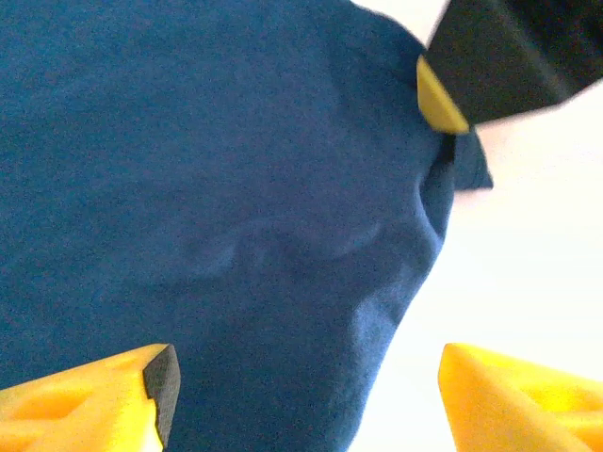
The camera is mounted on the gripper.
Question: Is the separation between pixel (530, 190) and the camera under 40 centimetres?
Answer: Yes

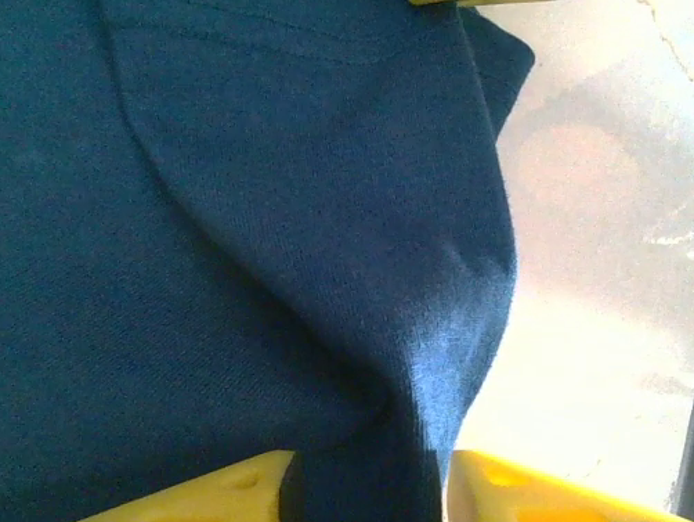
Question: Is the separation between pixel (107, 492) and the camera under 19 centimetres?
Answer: Yes

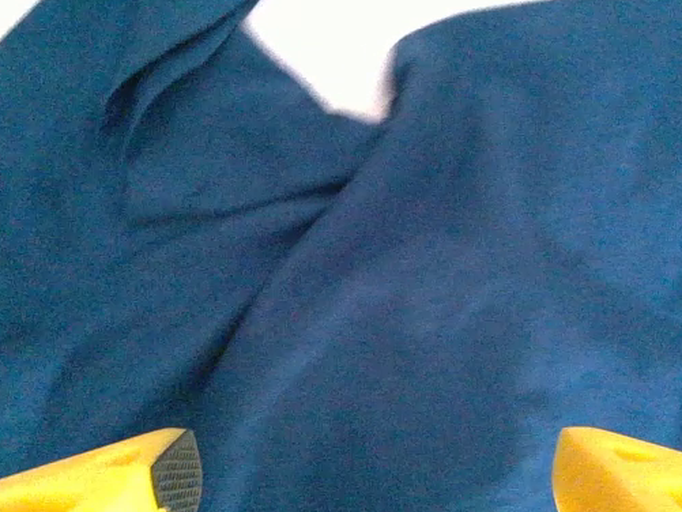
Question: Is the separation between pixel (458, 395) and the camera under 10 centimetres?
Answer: No

